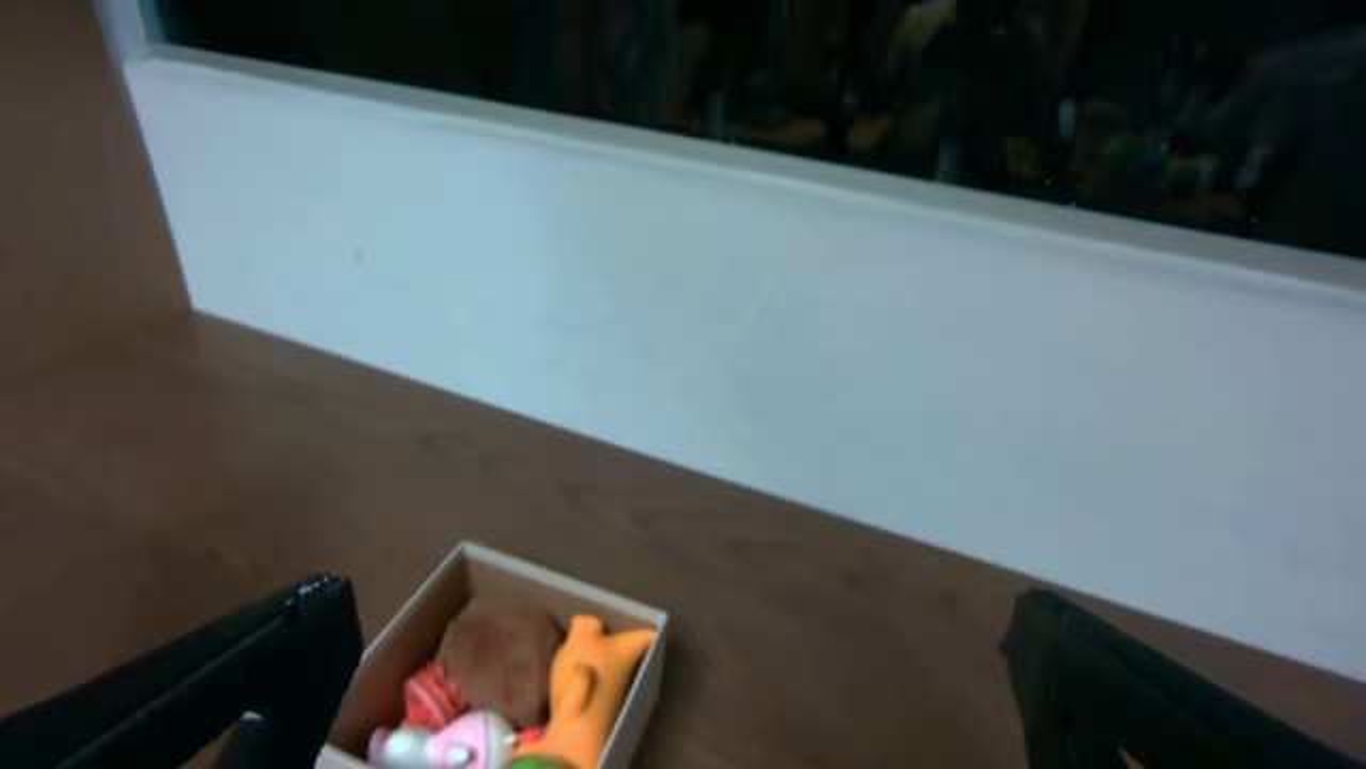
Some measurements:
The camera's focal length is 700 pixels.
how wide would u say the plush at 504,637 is 8.8cm
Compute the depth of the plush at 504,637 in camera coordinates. 52.8cm
